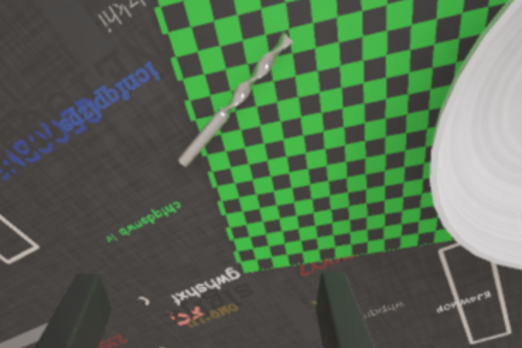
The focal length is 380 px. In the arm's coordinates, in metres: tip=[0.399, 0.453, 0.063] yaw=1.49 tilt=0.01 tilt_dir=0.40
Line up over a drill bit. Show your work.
Drill bit: pixel (235, 99)
Spot straight below the gripper: (224, 121)
Gap right in the image ≈ 0.006 m
Gap up in the image ≈ 0.014 m
Image right, in the arm's axes = (cos(yaw), sin(yaw)) = (cos(1.49), sin(1.49)) = (0.081, 0.997)
Image up, in the arm's axes = (-sin(yaw), cos(yaw)) = (-0.997, 0.081)
Move = gap right * image right + gap up * image up = 0.006 * (0.081, 0.997) + 0.014 * (-0.997, 0.081) = (-0.013, 0.007) m
Goal = tip + move = (0.399, 0.453) + (-0.013, 0.007) = (0.386, 0.460) m
Length of the move = sqrt((-0.013)^2 + 0.007^2) = 0.015 m
Already lined up (within 0.02 m)? 0.015 < 0.02, so yes
